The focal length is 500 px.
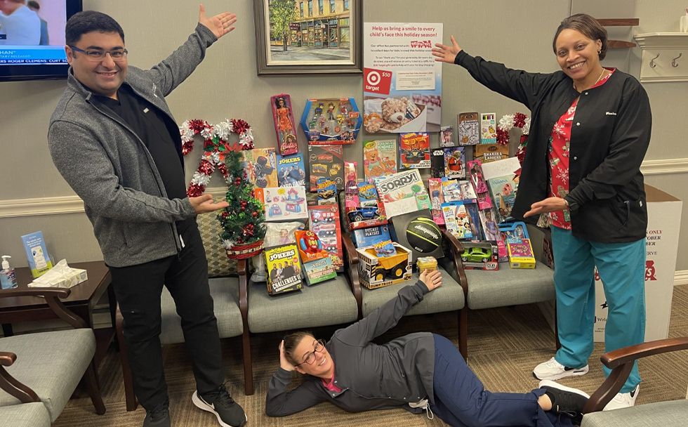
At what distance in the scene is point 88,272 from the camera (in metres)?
2.74

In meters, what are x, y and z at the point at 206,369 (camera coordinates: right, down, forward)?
(-0.64, 0.73, 2.31)

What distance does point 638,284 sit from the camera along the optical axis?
2.26 meters

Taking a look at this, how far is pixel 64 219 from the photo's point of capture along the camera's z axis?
2910mm

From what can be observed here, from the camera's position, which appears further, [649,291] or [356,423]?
[649,291]

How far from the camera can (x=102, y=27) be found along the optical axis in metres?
1.75

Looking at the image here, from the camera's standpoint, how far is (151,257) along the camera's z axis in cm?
197

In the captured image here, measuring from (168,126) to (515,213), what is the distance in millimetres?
1718

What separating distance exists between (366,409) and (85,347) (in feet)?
4.27

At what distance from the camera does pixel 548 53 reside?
3.17 meters

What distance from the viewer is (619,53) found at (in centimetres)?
324

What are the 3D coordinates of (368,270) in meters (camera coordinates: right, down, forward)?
(0.13, 0.30, 2.64)

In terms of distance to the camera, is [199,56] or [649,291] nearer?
[199,56]

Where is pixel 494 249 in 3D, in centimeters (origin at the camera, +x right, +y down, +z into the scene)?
(86, 21, 284)

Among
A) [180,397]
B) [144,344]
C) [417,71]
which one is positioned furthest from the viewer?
[417,71]

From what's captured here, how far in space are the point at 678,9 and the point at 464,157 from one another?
5.53 feet

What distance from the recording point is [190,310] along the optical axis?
2213 mm

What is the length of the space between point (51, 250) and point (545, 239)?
2.93 m

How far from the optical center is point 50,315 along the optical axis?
2.41 metres

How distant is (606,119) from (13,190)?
308 cm

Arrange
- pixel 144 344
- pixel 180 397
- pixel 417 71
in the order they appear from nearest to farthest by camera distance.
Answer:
pixel 144 344
pixel 180 397
pixel 417 71

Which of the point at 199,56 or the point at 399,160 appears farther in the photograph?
the point at 399,160

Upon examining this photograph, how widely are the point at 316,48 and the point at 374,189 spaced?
0.89m
